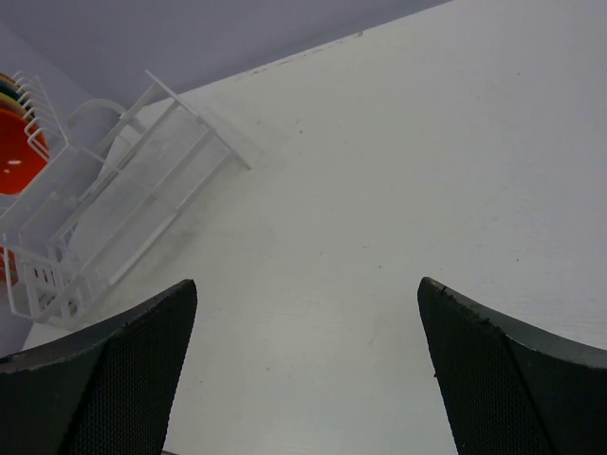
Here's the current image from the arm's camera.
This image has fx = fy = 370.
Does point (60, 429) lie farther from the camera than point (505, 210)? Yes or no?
no
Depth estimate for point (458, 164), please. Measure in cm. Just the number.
45.1
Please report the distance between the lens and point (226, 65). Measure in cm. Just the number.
81.3
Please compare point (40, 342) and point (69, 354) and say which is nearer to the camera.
point (69, 354)
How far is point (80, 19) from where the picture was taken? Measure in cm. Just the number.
75.6
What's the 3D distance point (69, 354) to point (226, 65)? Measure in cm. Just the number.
84.5
